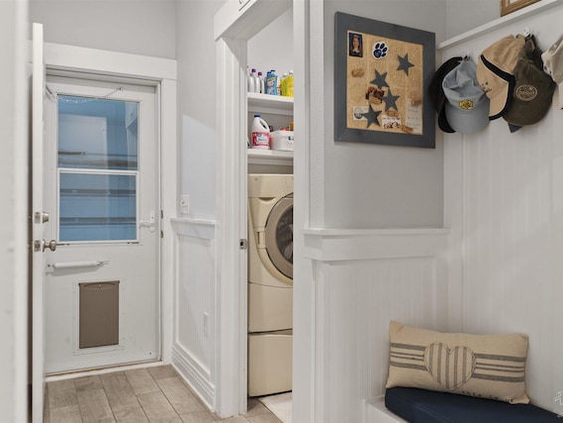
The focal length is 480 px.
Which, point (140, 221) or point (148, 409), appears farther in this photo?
point (140, 221)

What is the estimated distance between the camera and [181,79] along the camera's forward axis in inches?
134

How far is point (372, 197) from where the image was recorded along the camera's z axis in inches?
72.8

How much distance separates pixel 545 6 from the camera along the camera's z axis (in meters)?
1.54

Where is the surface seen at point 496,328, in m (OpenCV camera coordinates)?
(0.80, 0.44, 1.78)

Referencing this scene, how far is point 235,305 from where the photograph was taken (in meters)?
2.67

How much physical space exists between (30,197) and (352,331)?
1686mm

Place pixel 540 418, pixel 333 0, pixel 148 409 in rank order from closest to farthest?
pixel 540 418, pixel 333 0, pixel 148 409

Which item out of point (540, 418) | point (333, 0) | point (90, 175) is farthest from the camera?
point (90, 175)

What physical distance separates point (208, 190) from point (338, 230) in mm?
1324

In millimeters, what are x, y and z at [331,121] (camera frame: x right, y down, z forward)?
(187, -333, 1770)

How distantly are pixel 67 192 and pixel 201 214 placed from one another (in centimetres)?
103

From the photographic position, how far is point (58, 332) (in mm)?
3298

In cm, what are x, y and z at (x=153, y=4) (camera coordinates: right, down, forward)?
(-91, -148, 345)

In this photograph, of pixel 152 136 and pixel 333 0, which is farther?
pixel 152 136

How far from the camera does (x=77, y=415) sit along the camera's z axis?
265 cm

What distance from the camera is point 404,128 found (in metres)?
1.89

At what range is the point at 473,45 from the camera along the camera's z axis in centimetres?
184

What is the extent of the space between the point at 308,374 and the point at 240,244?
104 cm

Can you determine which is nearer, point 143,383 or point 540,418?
point 540,418

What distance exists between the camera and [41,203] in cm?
224

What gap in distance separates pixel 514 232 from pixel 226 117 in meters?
1.59

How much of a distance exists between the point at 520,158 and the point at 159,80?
2.61m
